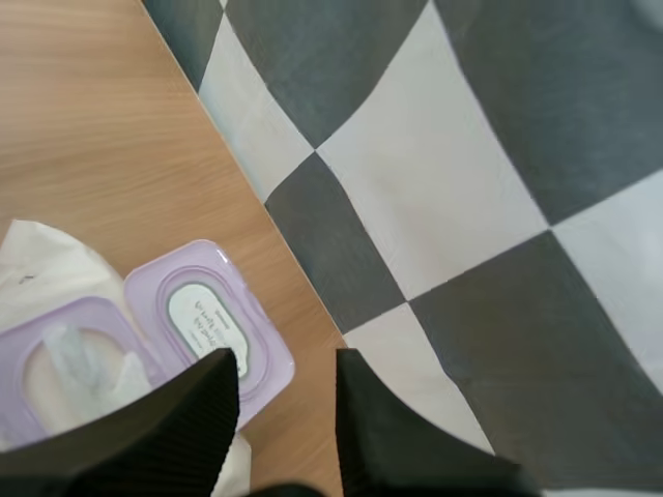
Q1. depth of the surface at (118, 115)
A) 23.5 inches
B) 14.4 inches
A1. B

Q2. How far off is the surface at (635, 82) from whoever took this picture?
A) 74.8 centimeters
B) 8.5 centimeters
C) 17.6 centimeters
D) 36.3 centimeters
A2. C

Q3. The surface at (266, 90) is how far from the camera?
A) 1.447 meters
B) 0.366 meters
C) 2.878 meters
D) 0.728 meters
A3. B

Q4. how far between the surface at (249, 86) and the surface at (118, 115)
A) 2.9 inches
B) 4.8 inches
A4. B

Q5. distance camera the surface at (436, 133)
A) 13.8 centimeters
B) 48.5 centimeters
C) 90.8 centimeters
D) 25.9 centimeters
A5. D

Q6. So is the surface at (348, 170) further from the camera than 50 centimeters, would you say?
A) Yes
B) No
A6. B

